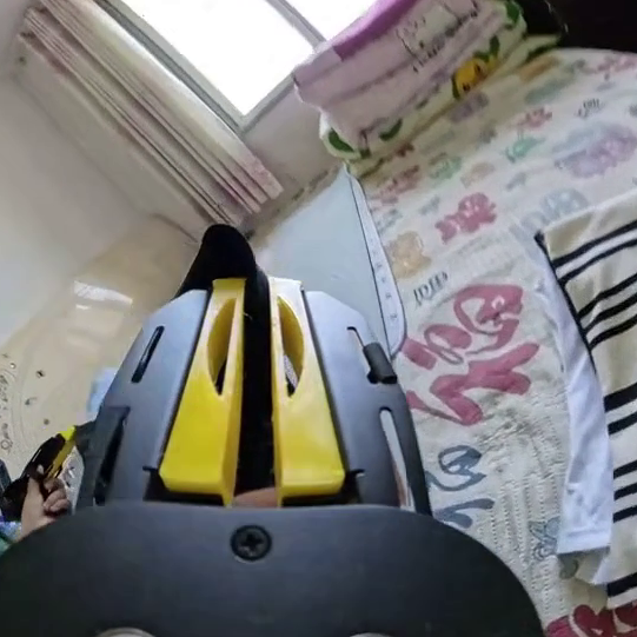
point 297,158 camera range (cm) ... 201
farther of point 281,145 and point 372,66 ... point 281,145
depth excess of point 101,333 over point 2,402 (cm) ... 55
depth of point 294,187 (cm) ... 215
real distance point 80,241 to point 372,66 (cm) ... 200
point 2,402 → point 281,145 length (cm) ... 216
depth of point 80,241 (cm) ... 177
point 101,333 to point 297,158 dist (cm) ... 163
